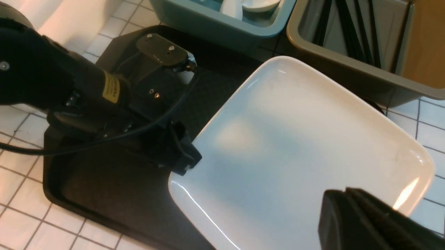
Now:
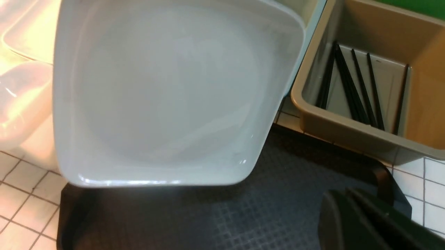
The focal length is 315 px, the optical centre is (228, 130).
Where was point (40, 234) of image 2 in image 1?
[25, 177]
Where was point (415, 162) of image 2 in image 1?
[411, 103]
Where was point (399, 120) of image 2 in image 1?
[397, 61]
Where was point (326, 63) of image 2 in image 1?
[324, 0]
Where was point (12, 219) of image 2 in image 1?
out of view
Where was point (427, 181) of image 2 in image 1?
[420, 123]
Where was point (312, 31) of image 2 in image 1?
out of view
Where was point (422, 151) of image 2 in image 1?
[420, 90]
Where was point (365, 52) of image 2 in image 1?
out of view
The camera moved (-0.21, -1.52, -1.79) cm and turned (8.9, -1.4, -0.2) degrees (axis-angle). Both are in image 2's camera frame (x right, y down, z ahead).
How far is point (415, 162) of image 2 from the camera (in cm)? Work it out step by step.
Same point in image 1: (411, 103)
Lens distortion: small
Corrected for the turn = (411, 103) rotated by (-8.9, 1.4, 0.2) degrees = (421, 153)
Parallax in y = 153 - 162 = -9 px, too small to triangulate
Depth ~ 50.8 cm
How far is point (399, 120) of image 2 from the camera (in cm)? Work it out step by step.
Same point in image 1: (397, 61)
Lens distortion: small
Corrected for the turn = (397, 61) rotated by (-8.9, 1.4, 0.2) degrees = (403, 111)
Parallax in y = 111 - 120 = -9 px, too small to triangulate
Depth ~ 55.0 cm
